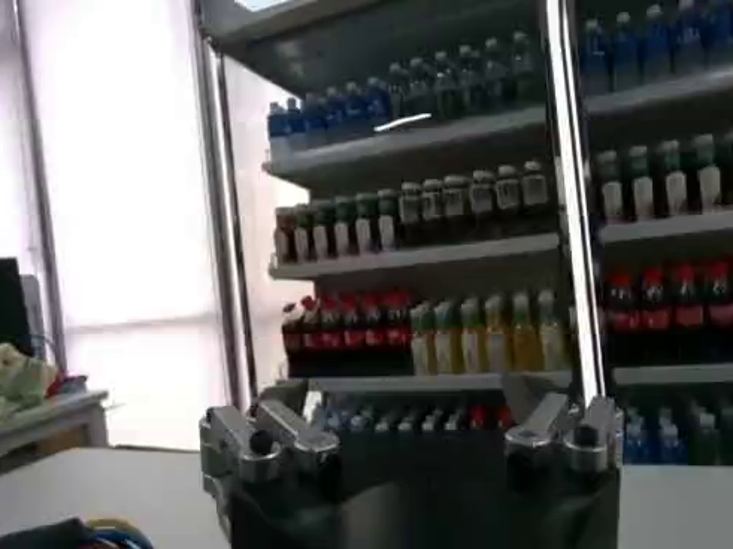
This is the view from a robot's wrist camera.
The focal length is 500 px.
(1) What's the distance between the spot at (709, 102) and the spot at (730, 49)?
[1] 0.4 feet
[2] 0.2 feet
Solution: [1] 0.4 feet
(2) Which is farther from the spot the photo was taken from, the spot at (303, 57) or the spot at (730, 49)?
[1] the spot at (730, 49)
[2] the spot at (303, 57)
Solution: [2] the spot at (303, 57)
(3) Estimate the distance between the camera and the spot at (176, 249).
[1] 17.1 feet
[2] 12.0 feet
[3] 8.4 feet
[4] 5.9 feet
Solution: [3] 8.4 feet
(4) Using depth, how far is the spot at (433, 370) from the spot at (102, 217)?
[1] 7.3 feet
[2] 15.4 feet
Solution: [1] 7.3 feet
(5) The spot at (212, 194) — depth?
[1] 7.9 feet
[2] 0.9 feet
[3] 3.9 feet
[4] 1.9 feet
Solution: [1] 7.9 feet
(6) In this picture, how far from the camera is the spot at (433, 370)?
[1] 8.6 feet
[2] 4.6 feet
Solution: [2] 4.6 feet
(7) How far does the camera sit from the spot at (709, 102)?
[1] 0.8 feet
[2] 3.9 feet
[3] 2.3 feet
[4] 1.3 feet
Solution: [2] 3.9 feet
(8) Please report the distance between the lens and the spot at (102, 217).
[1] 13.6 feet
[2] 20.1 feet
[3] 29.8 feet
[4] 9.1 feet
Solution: [4] 9.1 feet
